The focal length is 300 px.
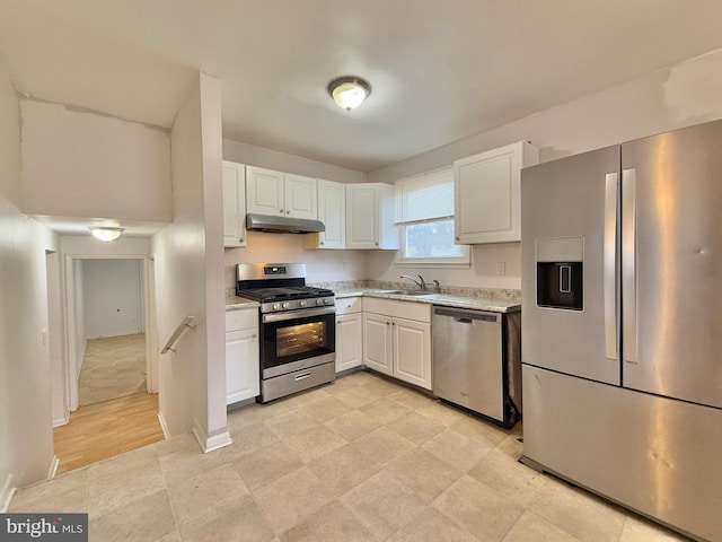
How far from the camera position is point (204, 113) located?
199 centimetres

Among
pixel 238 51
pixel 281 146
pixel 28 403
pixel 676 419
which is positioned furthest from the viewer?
pixel 281 146

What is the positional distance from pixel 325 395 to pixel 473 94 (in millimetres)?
2853

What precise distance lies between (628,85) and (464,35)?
1.40 meters

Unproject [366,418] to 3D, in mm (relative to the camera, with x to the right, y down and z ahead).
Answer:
(41, 1194, 2465)

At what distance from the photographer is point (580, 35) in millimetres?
1709

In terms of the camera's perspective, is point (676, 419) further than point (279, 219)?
No

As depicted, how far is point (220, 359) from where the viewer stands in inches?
81.0

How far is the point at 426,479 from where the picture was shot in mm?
1774

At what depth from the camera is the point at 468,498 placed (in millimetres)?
1627

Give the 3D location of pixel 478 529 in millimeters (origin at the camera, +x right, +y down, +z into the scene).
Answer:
(556, 1216, 1434)

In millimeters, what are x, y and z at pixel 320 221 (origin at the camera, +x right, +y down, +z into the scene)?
(-446, -547, 3389)

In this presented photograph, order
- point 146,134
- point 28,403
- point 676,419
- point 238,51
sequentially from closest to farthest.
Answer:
1. point 676,419
2. point 238,51
3. point 28,403
4. point 146,134

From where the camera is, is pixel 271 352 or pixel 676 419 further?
pixel 271 352

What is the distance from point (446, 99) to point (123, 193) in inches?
108

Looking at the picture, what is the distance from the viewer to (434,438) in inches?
86.0

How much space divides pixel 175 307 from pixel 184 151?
1359mm

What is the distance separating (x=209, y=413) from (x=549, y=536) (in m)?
2.00

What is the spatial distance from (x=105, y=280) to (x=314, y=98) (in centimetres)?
780

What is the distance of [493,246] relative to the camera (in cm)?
292

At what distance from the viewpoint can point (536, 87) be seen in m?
2.23

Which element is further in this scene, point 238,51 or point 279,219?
point 279,219

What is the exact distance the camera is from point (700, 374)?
4.34ft
